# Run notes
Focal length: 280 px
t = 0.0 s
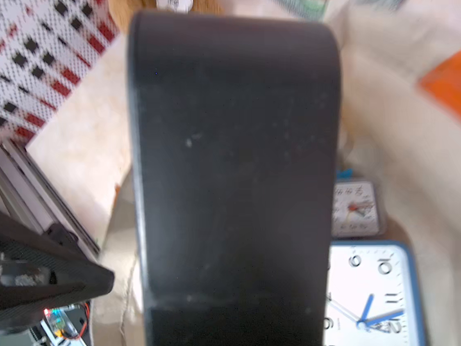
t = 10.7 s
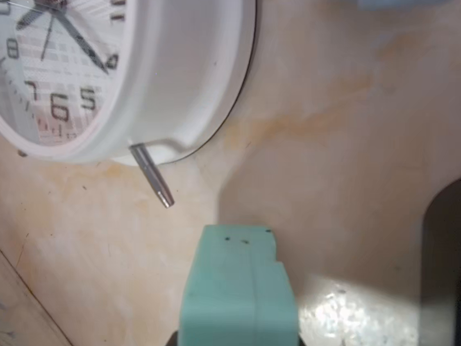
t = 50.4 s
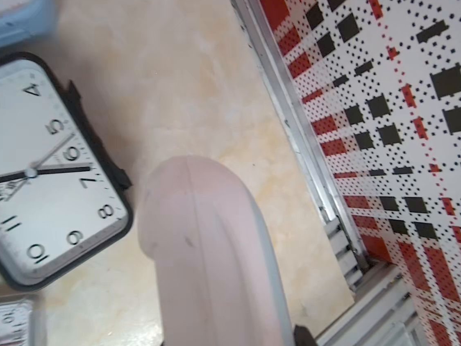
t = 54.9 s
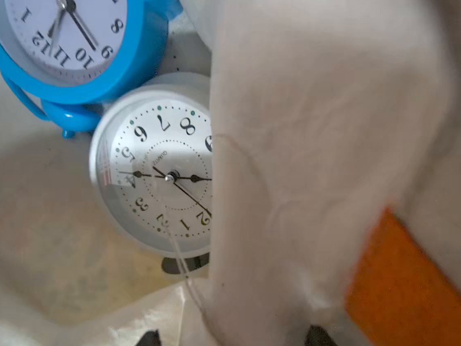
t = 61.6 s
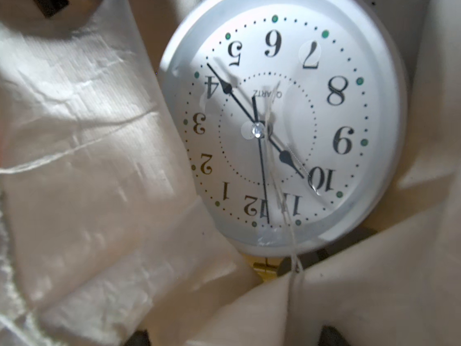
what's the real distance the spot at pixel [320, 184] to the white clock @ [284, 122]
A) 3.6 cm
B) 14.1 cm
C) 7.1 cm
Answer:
A) 3.6 cm
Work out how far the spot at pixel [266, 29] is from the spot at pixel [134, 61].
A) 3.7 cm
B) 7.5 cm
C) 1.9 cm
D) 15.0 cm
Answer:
B) 7.5 cm
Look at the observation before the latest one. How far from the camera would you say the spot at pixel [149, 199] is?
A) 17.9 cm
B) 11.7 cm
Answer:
A) 17.9 cm
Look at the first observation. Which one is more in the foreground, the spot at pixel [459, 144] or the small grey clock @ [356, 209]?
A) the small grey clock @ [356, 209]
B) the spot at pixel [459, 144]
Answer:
B) the spot at pixel [459, 144]
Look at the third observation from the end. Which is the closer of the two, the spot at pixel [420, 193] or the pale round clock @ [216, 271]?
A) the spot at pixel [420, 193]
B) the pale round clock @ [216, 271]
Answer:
B) the pale round clock @ [216, 271]
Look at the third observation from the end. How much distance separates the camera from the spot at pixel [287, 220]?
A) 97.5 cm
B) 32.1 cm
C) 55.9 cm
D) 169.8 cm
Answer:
B) 32.1 cm
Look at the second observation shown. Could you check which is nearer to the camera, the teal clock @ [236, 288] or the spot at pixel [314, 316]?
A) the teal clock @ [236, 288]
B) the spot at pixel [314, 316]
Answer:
A) the teal clock @ [236, 288]
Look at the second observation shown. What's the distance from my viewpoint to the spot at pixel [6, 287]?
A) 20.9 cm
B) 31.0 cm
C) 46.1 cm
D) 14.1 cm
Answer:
A) 20.9 cm
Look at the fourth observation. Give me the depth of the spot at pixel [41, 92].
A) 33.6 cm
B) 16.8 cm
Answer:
B) 16.8 cm
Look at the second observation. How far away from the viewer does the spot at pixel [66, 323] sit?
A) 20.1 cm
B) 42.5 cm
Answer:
A) 20.1 cm
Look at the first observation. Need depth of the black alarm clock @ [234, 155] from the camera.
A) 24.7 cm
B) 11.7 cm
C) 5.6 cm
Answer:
C) 5.6 cm
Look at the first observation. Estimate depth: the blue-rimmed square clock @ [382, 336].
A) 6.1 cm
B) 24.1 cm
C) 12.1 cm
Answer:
B) 24.1 cm
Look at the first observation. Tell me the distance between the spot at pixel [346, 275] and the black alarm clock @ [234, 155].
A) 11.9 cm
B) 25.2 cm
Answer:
B) 25.2 cm
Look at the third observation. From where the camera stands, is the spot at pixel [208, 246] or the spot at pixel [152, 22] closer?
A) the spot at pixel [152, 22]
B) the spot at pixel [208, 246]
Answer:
B) the spot at pixel [208, 246]
